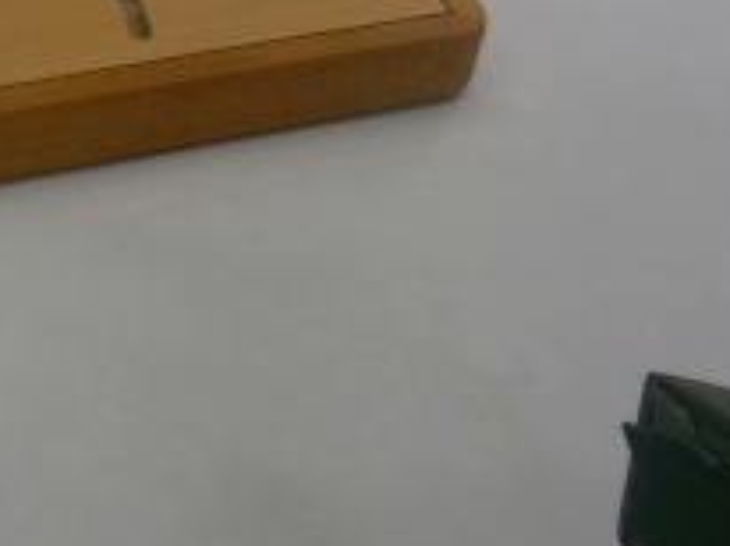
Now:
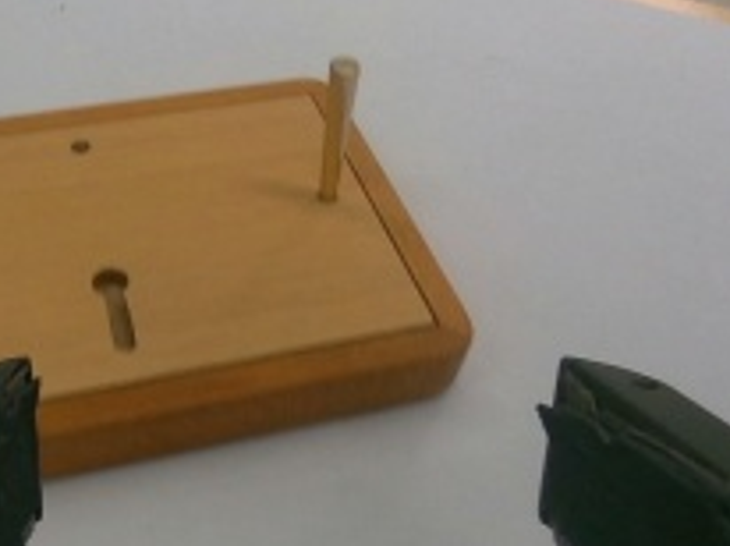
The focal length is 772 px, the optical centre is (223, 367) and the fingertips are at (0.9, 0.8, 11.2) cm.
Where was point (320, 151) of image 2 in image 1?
out of view
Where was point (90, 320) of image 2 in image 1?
[106, 18]
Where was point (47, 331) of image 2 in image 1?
[65, 27]
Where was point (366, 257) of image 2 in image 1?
out of view
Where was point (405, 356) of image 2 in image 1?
[418, 36]
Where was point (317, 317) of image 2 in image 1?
[330, 10]
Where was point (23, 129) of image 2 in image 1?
out of view
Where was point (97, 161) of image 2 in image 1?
out of view
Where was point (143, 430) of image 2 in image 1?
[163, 107]
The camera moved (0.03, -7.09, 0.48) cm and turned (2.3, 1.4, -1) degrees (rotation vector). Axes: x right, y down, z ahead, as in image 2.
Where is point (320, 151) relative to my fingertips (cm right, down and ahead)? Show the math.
In image 1: out of view, so can't triangulate
Depth ≈ 23.7 cm
Right of the camera = (x - centre x) · depth / focal length = (320 - 223) · 23.7 / 772 = 3.0 cm
Down from the camera = (y - centre y) · depth / focal length = (151 - 367) · 23.7 / 772 = -6.6 cm
From the fingertips = (right, down, depth) - fingertips = (3.0, -6.6, 23.7) - (0.9, 0.8, 11.2) = (2.1, -7.4, 12.5) cm
Between the fingers? no
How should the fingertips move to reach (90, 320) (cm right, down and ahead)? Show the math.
In image 1: (106, 18)
Lens distortion: small
Without the rotation = (106, 18) rotated by (-2.3, -1.4, 1) degrees = (95, 51)
Disparity in y = 51 - 320 = -269 px
Pixels from centre = 51 - 367 = -316 px
Depth = (focal length · move down - pixels from centre · move ahead) / disparity = (772 · (-7.09) - (-316) · 0.48) / (-269) = (-5473.48 - (-151.68)) / (-269) = -5321.8 / (-269) = 19.8 cm
Right of the camera = (x - centre x) · depth / focal length = (90 - 223) · 19.8 / 772 = -3.4 cm
Down from the camera = (y - centre y) · depth / focal length = (320 - 367) · 19.8 / 772 = -1.2 cm
From the fingertips = (right, down, depth) - fingertips = (-3.4, -1.2, 19.8) - (0.9, 0.8, 11.2) = (-4.3, -2.0, 8.6) cm
Between the fingers? no
